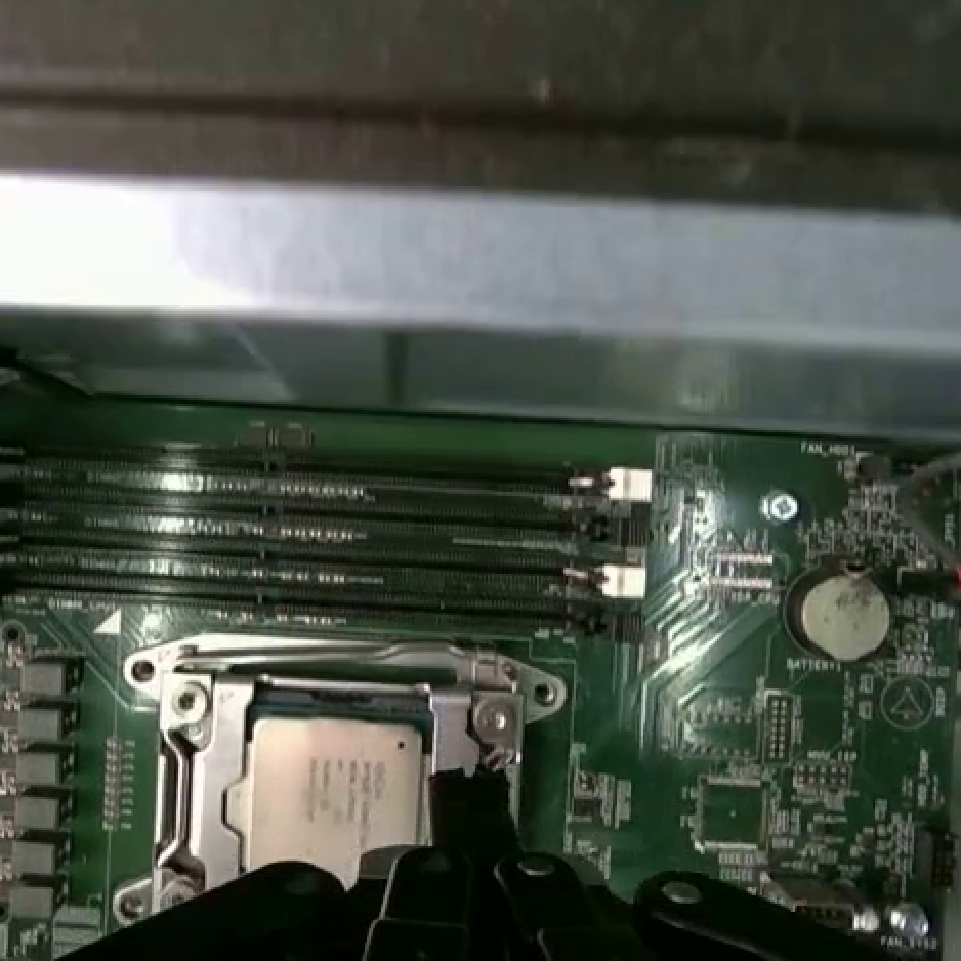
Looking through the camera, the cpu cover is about 7.3in away.
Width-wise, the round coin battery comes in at 0.9in.
